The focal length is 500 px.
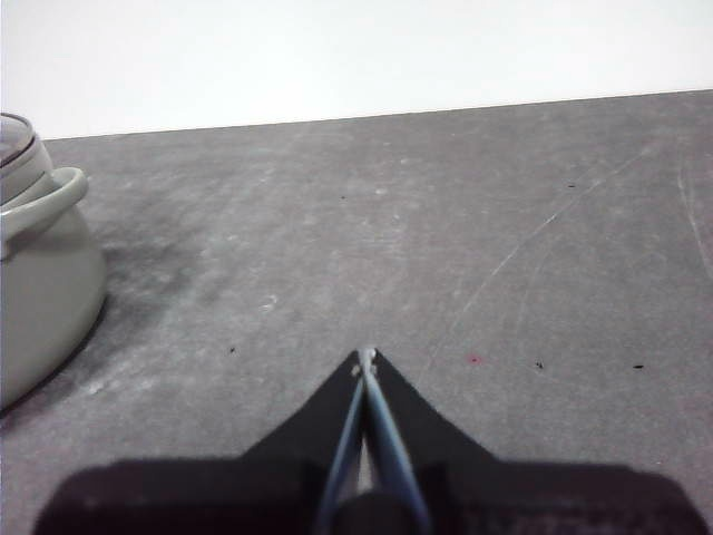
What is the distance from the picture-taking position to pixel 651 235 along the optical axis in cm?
39.0

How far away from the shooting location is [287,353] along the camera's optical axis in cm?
32.7

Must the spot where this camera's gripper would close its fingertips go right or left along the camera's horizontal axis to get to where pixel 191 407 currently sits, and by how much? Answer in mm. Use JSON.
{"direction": "left", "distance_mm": 103}

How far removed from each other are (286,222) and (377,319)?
0.609ft

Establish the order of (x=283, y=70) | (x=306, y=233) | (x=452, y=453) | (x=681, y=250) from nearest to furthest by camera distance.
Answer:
(x=452, y=453)
(x=681, y=250)
(x=306, y=233)
(x=283, y=70)

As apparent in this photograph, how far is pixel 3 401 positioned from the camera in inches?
11.49

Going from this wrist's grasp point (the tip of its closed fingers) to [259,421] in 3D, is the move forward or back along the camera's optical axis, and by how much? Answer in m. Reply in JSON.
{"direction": "forward", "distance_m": 0.149}

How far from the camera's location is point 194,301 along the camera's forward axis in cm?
39.2

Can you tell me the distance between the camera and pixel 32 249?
29.2cm

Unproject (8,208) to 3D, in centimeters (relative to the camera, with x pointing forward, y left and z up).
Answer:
(27.8, 19.7, 3.1)

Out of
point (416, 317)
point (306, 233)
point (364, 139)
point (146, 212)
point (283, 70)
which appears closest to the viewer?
point (416, 317)

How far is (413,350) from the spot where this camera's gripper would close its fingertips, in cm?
18.5

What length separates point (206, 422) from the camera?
286 millimetres

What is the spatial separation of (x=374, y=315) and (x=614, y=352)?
0.491 ft

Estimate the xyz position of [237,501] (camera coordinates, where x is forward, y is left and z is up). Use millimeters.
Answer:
(52, 13, -24)

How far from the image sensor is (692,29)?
631mm

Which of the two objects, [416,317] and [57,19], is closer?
[416,317]

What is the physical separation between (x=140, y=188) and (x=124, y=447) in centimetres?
41.5

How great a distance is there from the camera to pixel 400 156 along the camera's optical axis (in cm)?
60.2

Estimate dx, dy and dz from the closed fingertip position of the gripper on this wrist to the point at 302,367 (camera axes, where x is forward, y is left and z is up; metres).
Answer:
(0.181, 0.039, -0.038)

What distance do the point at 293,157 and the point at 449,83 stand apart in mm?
257

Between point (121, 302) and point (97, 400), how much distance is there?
109 millimetres

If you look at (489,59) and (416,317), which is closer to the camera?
(416,317)

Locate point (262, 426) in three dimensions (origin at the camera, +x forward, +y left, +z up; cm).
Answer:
(27.9, 5.7, -8.9)

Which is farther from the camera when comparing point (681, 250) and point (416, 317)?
point (681, 250)

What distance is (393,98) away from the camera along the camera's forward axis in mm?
747

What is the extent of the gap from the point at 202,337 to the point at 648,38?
657mm
